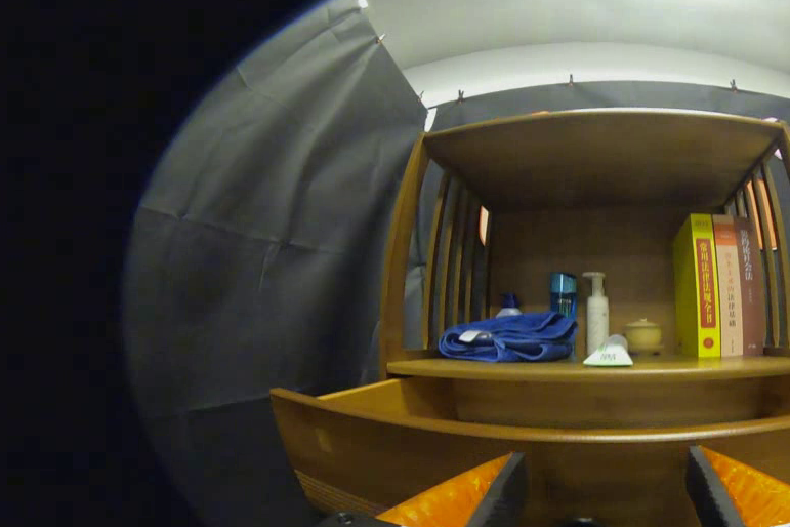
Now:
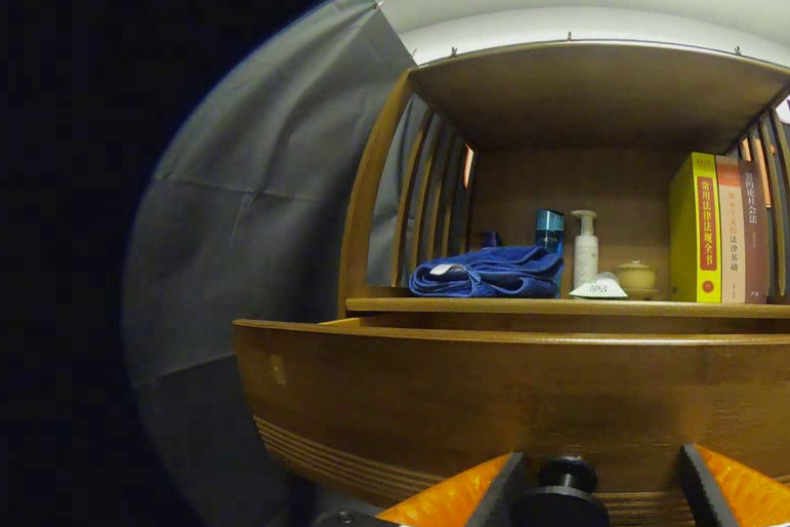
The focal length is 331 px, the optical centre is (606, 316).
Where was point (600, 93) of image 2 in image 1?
[603, 159]
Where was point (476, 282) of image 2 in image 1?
[501, 349]
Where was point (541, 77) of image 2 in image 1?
[547, 145]
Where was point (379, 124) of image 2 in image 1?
[403, 192]
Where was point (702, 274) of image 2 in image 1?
[703, 332]
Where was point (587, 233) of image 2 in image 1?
[598, 294]
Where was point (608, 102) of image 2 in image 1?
[610, 166]
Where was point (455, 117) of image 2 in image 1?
[470, 180]
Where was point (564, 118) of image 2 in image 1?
[570, 181]
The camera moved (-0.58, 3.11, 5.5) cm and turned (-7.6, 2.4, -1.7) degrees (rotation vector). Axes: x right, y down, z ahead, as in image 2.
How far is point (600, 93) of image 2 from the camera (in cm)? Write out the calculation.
Same point in image 1: (603, 159)
Lens distortion: too large to triangulate
Depth by eye ≈ 40.8 cm
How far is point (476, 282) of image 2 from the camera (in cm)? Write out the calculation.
Same point in image 1: (501, 349)
Lens distortion: too large to triangulate
Depth by eye ≈ 37.4 cm
